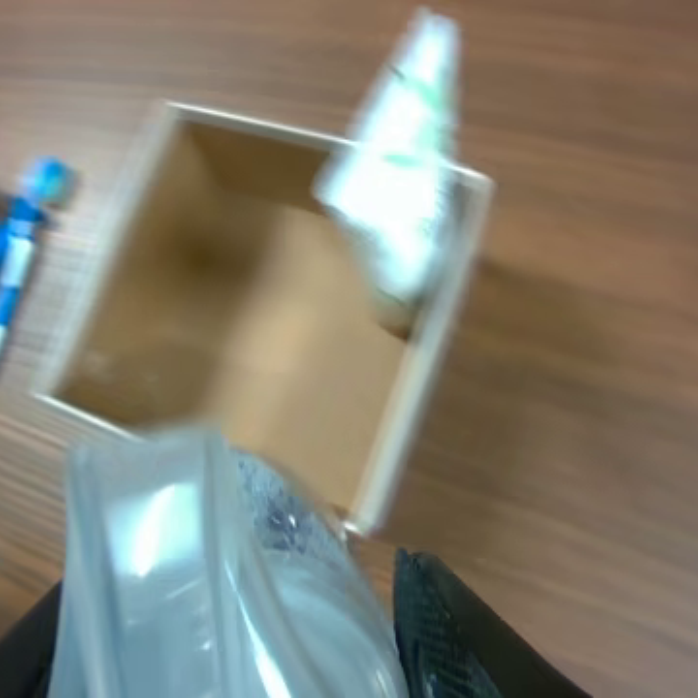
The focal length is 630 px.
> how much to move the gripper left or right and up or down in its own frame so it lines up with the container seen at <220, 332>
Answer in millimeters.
42 millimeters left, 101 millimeters down
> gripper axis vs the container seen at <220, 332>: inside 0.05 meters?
no
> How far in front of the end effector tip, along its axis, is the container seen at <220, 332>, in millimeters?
328 millimeters
